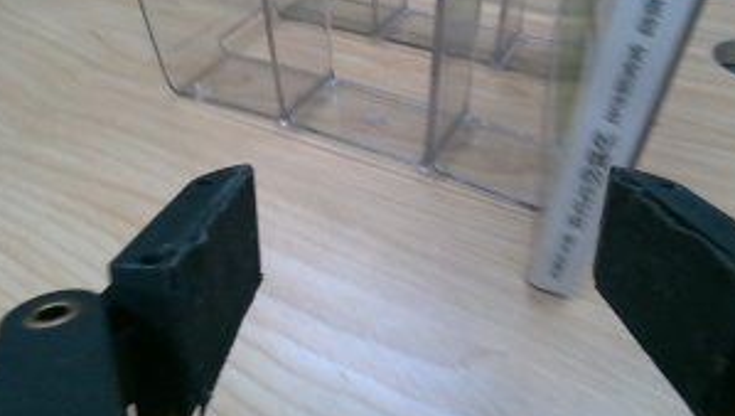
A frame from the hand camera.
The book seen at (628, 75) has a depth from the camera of 12.9 centimetres.
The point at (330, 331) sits 19.4 centimetres from the camera.
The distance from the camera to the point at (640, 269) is 8.9 centimetres.
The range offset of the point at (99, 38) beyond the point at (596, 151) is 20.4 centimetres.
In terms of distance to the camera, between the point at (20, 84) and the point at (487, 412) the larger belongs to the point at (20, 84).
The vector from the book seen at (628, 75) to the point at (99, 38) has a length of 33.7 centimetres.
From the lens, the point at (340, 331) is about 19.4 centimetres away.
